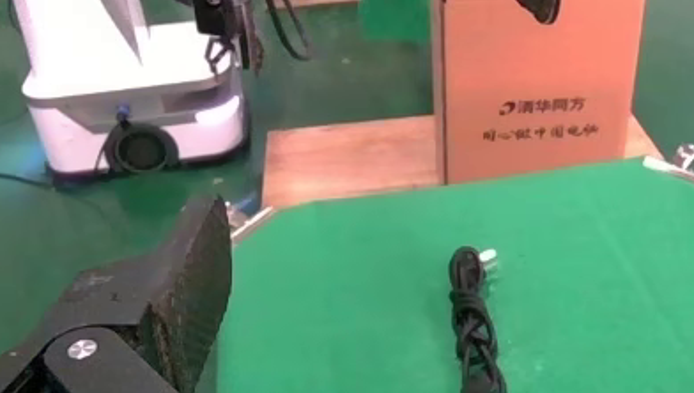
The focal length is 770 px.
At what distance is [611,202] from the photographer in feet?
2.981

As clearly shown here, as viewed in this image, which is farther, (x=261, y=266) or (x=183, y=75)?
(x=183, y=75)

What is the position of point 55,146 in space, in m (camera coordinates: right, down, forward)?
(-0.796, -0.141, 2.227)

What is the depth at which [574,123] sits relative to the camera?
5.018 ft

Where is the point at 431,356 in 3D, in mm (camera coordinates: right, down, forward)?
(83, 155, 746)

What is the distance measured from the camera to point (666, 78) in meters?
2.290

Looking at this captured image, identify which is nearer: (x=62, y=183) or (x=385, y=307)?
(x=385, y=307)

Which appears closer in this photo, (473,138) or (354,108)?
(473,138)

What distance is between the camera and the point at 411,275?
2.770 ft

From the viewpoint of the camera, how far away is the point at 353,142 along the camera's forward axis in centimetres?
221.3

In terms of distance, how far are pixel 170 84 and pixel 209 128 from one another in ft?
0.550

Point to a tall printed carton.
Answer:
[546,29]

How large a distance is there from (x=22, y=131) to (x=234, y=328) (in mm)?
2025

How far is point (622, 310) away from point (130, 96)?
1639 millimetres

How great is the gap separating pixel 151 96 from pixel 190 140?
0.163 metres

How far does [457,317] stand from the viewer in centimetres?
76.6

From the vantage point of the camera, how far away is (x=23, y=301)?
1.915m

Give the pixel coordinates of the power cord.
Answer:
[475, 330]

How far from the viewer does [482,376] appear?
0.699 meters
